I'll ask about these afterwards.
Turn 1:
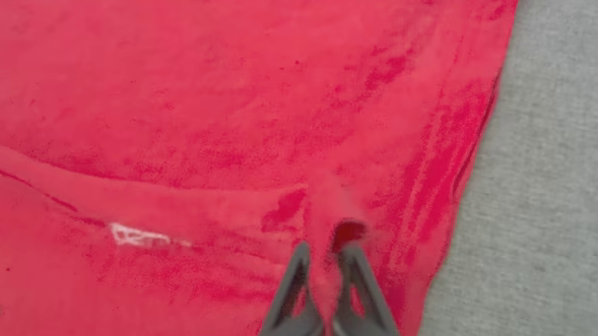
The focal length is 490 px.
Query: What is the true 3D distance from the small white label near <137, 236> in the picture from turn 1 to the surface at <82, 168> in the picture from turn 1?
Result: Looks like 3.8 cm.
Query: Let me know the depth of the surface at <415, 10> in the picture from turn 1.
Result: The surface at <415, 10> in the picture from turn 1 sits about 20.2 cm away.
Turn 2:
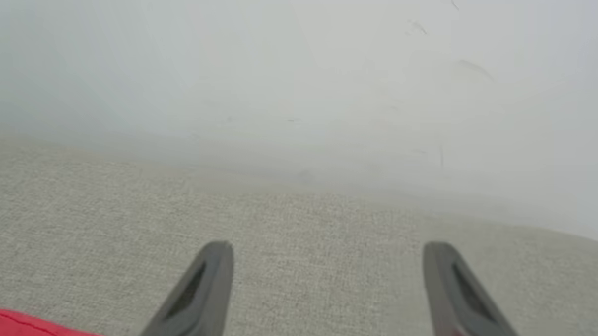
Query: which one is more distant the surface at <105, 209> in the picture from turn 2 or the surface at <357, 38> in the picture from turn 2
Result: Probably the surface at <357, 38> in the picture from turn 2.
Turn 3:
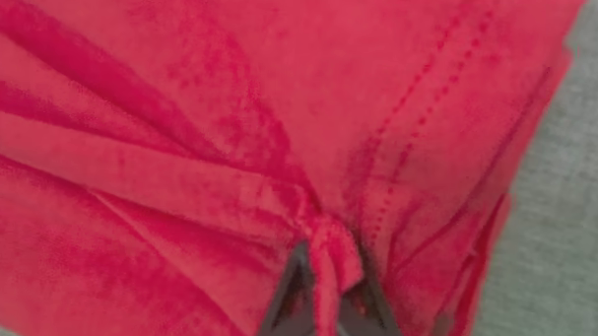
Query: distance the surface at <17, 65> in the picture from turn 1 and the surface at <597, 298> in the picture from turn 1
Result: Around 24.1 cm, point to point.
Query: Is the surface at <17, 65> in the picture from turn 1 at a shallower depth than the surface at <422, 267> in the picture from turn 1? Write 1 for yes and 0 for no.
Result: 0
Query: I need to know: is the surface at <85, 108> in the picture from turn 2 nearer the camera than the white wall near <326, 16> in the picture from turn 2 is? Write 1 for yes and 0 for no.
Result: 0
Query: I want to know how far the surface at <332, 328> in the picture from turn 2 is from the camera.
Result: It's roughly 26.4 cm from the lens.
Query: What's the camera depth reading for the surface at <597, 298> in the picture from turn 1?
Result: Depth: 13.8 cm.
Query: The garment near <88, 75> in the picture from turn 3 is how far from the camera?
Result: The depth is 12.1 cm.
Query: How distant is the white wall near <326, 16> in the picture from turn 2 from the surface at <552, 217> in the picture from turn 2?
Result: Just about 32.1 cm.
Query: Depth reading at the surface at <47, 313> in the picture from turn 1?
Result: Its depth is about 15.5 cm.
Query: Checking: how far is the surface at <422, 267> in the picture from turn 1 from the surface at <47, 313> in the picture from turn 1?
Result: Close to 12.2 cm.
